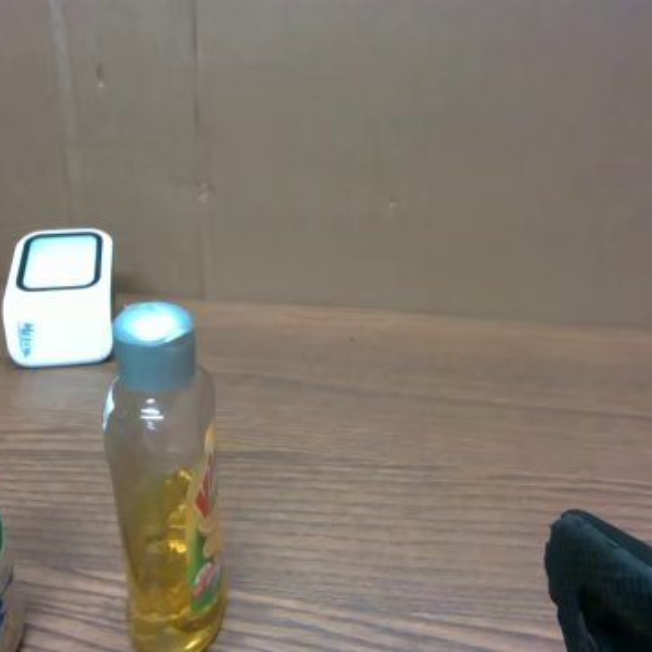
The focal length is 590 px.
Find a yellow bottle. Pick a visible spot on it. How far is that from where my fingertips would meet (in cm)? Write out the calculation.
Where the fingertips would meet: pixel (267, 539), depth ≈ 9.5 cm
Yellow bottle: pixel (162, 404), depth ≈ 22.5 cm
Forward = object depth - fingertip depth = 22.5 - 9.5 = 13.0 cm
Right of the fingertips ≈ -4.0 cm
Down from the fingertips ≈ -0.4 cm
Distance = sqrt(forward^2 + right^2 + down^2) = sqrt(13.0^2 + (-4.0)^2 + (-0.4)^2) = 13.6 cm
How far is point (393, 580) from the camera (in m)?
0.31
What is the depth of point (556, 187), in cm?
54.9
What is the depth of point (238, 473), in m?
0.39
